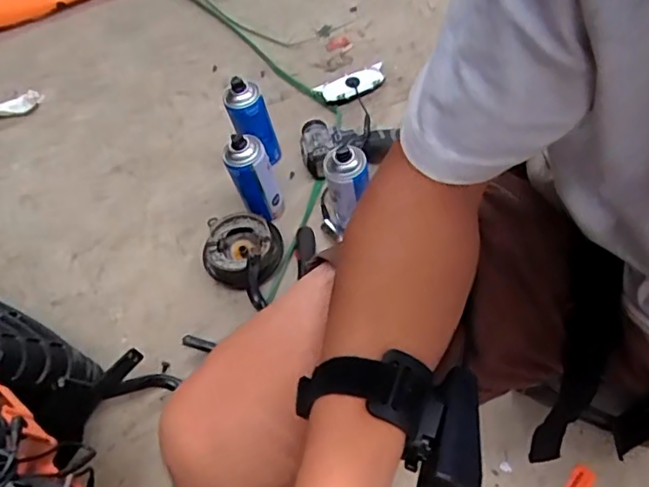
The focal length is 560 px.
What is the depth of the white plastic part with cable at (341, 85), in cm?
111.9
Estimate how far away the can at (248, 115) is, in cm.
96.8
